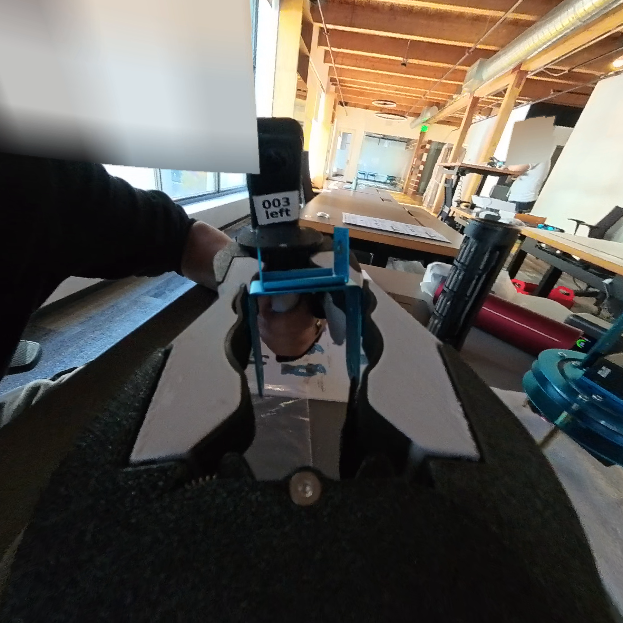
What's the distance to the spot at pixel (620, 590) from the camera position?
around 0.6 ft
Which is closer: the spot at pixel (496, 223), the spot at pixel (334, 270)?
the spot at pixel (334, 270)
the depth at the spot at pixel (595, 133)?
around 16.2 ft
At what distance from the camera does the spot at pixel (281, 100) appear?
around 13.7 ft
